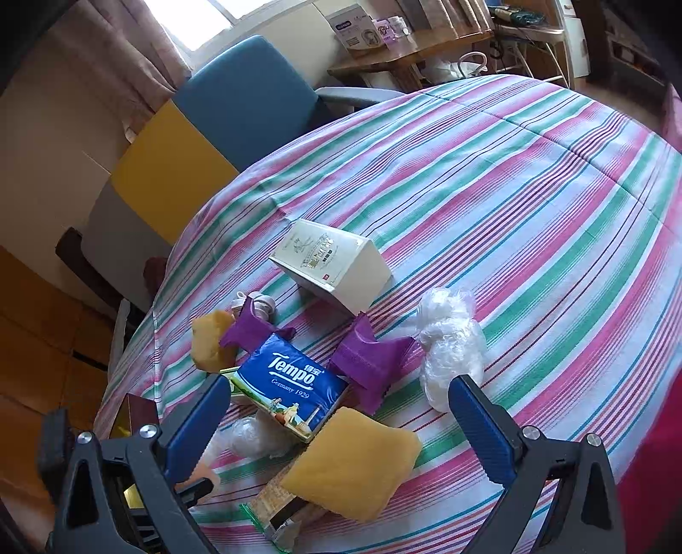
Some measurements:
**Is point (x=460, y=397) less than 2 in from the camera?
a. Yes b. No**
b

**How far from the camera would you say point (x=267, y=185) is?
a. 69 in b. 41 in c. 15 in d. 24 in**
c

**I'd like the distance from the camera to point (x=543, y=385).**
5 in.

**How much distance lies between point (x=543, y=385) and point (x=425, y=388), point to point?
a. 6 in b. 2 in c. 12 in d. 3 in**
d

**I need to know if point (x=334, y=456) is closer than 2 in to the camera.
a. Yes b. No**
b

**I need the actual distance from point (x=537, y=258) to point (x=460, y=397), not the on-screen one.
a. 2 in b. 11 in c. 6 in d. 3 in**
c

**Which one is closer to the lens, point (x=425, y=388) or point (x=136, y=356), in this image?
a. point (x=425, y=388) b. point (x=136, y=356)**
a

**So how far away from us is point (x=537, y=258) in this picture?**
6 in.

